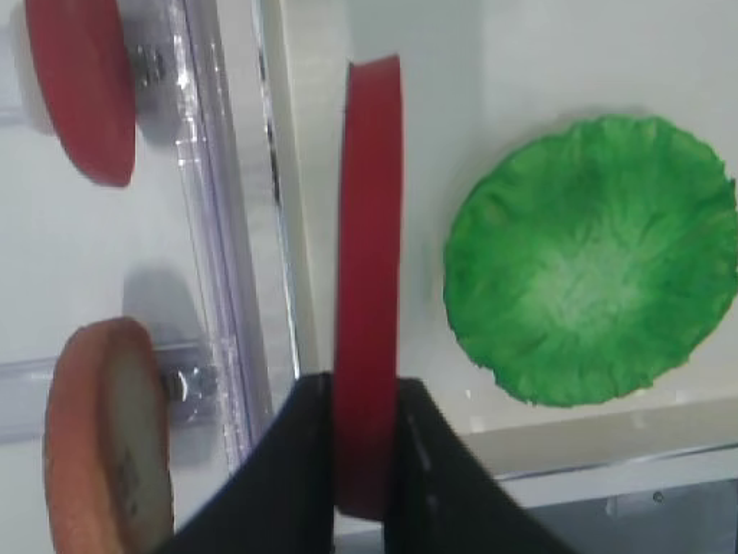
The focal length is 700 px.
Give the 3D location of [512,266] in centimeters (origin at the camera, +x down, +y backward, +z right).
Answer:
(-0.4, -27.2, 5.5)

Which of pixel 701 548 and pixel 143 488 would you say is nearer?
pixel 143 488

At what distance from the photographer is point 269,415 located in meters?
0.302

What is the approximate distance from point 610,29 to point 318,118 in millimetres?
116

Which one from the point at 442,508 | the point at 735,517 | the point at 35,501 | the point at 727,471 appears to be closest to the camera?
the point at 442,508

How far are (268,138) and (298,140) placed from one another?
0.012 metres

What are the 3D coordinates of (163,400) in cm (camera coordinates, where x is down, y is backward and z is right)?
(4.8, -27.7, -8.0)

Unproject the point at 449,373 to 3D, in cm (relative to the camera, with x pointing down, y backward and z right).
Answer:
(4.2, -30.9, 3.5)

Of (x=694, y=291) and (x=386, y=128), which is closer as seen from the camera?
(x=386, y=128)

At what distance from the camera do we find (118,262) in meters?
0.274

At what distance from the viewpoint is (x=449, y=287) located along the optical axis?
0.898 ft

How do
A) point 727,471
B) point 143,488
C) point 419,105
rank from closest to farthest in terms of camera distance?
point 143,488
point 419,105
point 727,471

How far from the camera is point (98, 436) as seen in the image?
201mm

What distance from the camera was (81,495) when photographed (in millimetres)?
197

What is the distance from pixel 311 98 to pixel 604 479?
0.684 ft

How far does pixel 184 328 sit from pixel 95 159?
0.348 feet

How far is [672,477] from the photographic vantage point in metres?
0.329

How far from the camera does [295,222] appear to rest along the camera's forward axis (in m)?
0.276

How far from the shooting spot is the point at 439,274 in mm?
293

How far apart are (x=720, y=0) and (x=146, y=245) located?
24.0 cm

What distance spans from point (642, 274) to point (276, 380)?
153 mm

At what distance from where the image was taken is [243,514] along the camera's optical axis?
7.8 centimetres

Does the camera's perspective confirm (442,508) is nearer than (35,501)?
Yes
